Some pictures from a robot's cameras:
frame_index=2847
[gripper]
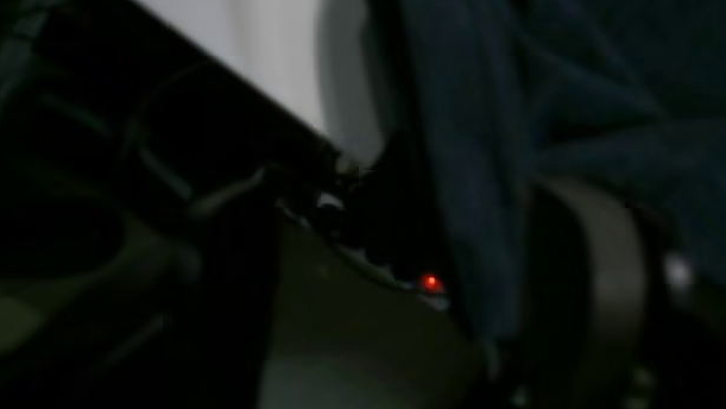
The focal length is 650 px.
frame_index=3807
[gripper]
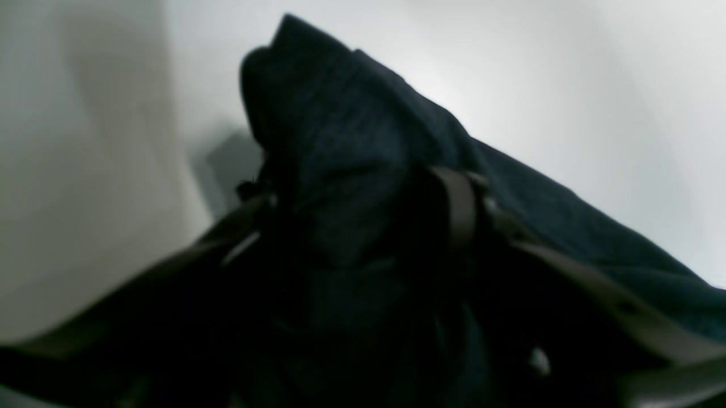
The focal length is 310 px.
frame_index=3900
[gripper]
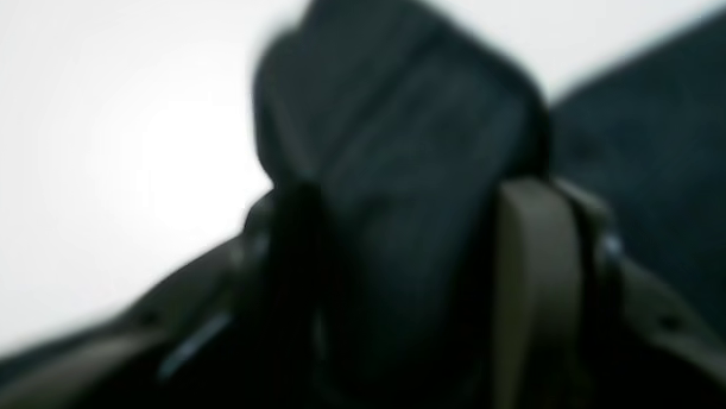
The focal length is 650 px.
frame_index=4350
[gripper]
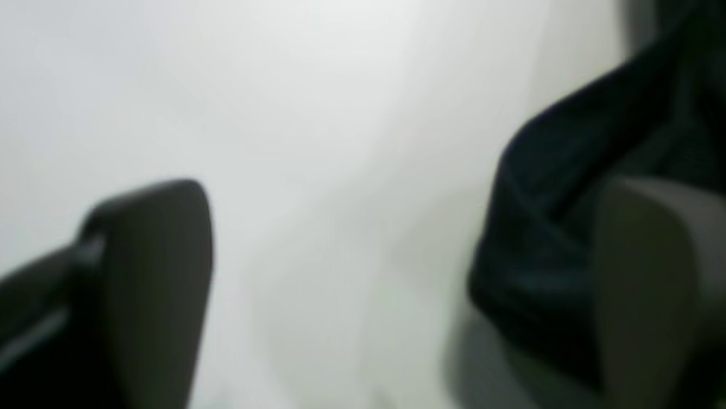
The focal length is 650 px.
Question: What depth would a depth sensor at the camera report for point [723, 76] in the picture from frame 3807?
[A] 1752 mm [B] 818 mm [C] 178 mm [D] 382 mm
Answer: C

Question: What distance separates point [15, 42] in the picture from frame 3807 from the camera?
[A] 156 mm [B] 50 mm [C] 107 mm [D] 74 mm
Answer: C

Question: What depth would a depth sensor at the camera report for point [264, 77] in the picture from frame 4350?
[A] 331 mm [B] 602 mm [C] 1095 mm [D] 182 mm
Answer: D

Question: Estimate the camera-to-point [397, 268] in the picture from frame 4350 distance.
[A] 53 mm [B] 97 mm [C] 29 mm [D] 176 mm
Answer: D

